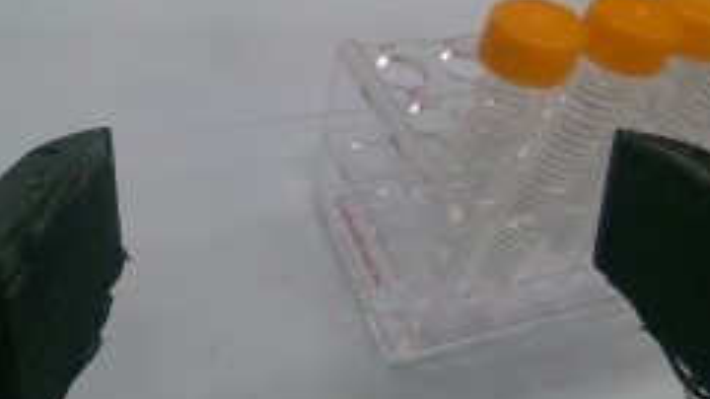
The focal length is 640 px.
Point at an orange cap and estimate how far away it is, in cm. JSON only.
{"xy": [533, 31], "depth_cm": 13.5}
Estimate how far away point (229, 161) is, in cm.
26.7
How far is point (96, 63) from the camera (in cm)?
30.3
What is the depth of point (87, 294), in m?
0.082
